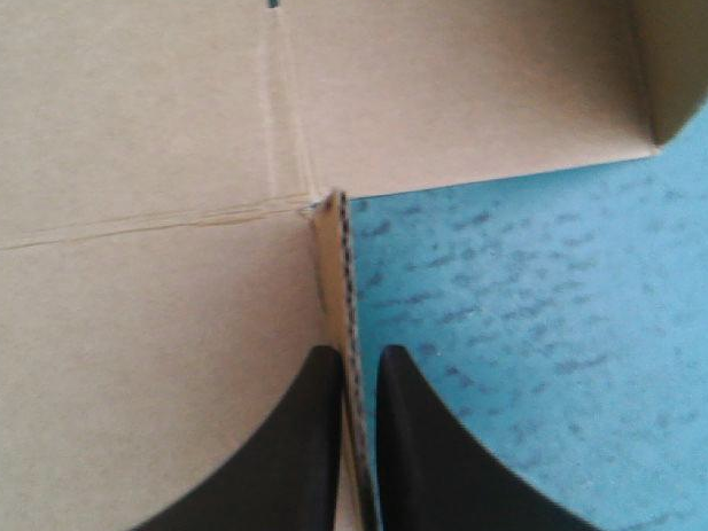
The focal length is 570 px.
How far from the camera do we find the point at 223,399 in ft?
0.549

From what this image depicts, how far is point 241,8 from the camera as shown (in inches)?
6.58

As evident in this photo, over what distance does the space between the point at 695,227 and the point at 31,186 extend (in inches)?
7.67

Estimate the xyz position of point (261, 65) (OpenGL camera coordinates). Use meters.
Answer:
(-0.028, 0.060, -0.167)

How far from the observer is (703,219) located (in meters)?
0.166

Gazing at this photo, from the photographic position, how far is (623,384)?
0.167 m

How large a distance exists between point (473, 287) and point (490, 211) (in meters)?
0.023

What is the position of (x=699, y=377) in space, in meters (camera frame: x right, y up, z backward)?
(0.099, -0.032, -0.166)

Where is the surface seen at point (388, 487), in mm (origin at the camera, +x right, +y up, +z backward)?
(6, -38, -100)

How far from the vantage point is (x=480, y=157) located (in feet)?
0.546

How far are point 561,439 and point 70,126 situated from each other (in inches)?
6.69

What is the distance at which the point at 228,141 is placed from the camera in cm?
16.7

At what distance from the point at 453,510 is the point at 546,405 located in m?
0.111

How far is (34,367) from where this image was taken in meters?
0.167

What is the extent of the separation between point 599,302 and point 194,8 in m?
0.148

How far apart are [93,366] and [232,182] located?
67 mm

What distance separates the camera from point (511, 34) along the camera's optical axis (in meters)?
0.167

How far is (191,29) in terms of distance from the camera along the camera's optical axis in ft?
0.549
